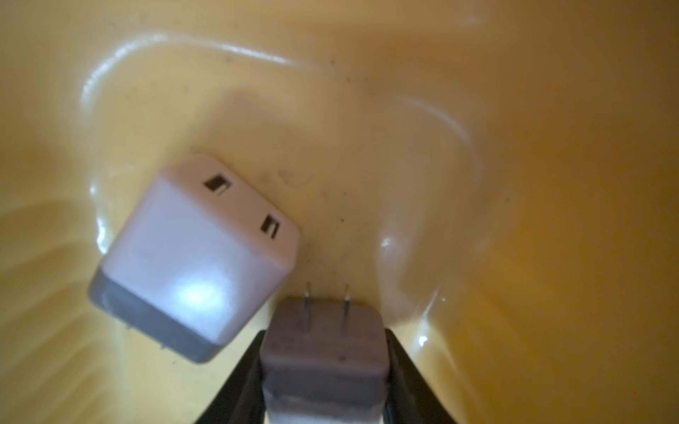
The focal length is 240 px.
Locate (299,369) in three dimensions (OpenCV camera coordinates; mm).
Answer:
(-9, 45, 72)

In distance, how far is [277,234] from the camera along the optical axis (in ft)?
0.229

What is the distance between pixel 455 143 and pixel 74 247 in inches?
5.35

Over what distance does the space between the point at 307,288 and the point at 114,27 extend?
0.094 metres

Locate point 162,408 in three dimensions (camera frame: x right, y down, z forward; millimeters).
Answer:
(-86, 96, 122)

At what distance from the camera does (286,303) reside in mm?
91

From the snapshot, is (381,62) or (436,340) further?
(436,340)

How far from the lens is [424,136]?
0.243ft

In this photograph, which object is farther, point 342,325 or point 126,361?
point 126,361

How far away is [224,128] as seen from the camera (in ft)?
0.242

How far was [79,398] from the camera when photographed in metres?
0.102

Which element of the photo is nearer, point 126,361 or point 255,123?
point 255,123

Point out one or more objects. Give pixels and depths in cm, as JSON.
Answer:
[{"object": "pink plug", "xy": [324, 352], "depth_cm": 7.4}]

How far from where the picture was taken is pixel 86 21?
0.063m

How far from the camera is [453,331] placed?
0.092 m

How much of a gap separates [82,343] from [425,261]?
14.3 cm

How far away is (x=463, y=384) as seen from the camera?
86mm

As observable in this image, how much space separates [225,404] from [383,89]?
9.1 cm
